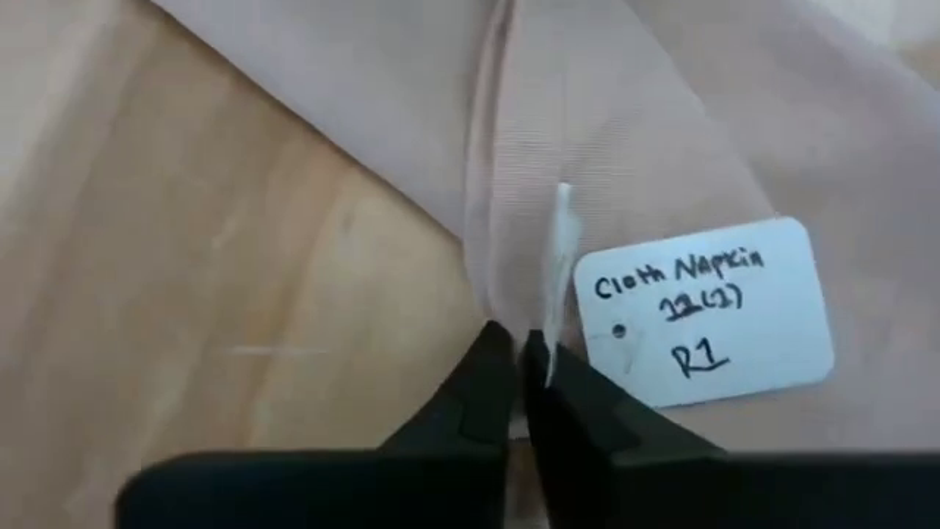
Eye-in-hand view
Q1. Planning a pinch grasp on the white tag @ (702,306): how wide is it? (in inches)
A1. 1.3 in

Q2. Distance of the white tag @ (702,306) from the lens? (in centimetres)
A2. 10.0 cm

